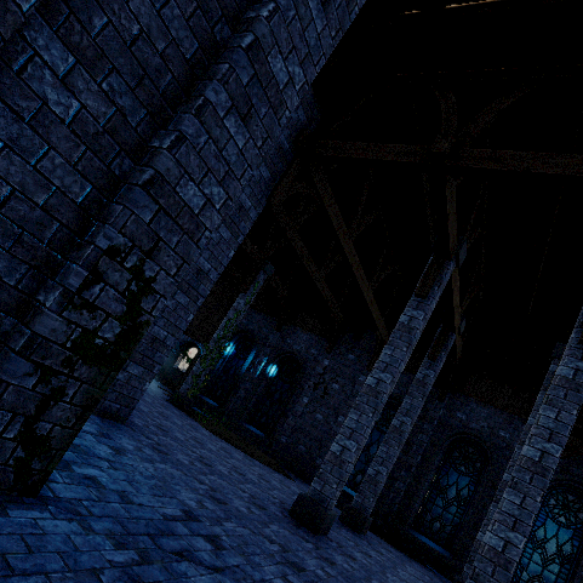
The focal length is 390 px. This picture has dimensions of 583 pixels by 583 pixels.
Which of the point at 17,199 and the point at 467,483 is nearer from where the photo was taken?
the point at 17,199

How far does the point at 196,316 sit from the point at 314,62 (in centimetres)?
1919

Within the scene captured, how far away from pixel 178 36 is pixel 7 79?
1380 millimetres

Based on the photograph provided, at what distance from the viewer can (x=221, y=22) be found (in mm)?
3476

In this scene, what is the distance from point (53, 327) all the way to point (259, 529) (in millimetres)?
4580

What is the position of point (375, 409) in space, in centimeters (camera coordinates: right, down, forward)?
(174, 254, 821)

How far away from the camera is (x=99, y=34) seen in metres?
2.71

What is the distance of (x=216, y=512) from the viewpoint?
200 inches

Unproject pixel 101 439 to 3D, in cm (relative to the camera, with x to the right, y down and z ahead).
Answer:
(-277, 216, 524)

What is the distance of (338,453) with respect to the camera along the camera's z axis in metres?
7.93

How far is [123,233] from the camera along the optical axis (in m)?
2.88

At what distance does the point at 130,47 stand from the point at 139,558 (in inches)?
154

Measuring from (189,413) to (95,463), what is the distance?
10.4 m

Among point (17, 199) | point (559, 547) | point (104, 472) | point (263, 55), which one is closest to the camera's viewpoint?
point (17, 199)

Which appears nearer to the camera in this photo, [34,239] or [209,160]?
[34,239]

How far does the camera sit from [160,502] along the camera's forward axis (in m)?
4.30

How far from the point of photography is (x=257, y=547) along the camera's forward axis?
15.4 ft

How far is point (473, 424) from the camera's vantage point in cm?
1428

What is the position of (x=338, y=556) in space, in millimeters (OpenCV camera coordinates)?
(833, 4811, 6686)

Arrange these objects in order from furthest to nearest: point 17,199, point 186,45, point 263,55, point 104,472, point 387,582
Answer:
point 387,582
point 104,472
point 263,55
point 186,45
point 17,199

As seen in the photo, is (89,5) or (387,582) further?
(387,582)

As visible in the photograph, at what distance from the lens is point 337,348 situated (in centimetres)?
1777

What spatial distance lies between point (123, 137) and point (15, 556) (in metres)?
2.95
